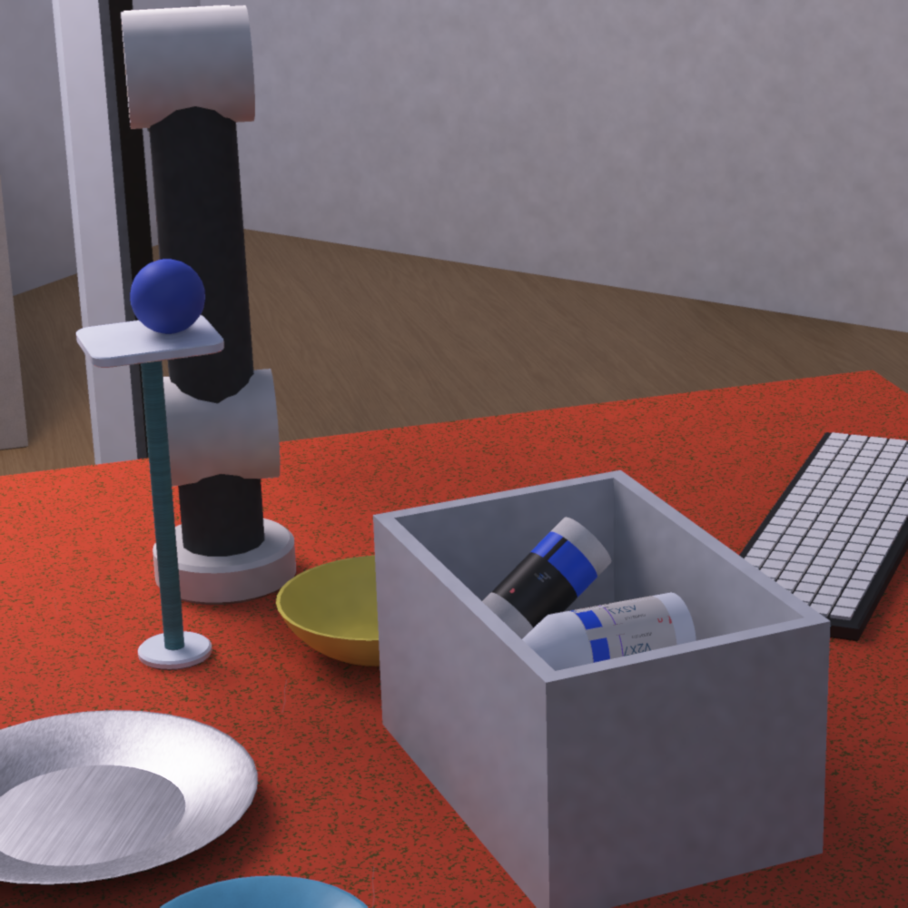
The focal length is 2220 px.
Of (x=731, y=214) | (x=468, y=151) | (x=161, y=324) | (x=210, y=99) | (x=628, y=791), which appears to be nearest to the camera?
(x=628, y=791)

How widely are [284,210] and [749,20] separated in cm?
139.4

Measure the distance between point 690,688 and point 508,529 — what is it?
0.288m

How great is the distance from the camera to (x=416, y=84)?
5172mm

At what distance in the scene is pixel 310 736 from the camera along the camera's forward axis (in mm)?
1654

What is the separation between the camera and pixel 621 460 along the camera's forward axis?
217.3 cm

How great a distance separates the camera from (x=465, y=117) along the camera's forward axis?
16.804 feet

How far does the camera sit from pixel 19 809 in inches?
61.31

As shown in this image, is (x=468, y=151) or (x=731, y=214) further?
(x=468, y=151)

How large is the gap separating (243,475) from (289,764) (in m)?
0.334

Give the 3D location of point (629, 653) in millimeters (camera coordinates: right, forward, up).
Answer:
(119, 1504, -135)

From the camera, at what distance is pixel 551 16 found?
16.098ft

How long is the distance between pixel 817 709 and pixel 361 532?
2.205 ft

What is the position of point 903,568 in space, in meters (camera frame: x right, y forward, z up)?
(0.387, 1.910, -0.099)

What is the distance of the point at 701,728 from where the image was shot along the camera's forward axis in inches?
55.37

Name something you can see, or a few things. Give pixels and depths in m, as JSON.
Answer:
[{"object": "ball", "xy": [167, 296], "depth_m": 1.665}, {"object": "keyboard", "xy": [839, 529], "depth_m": 1.951}]

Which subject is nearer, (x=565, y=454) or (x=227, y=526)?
(x=227, y=526)

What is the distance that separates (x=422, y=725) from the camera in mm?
1582
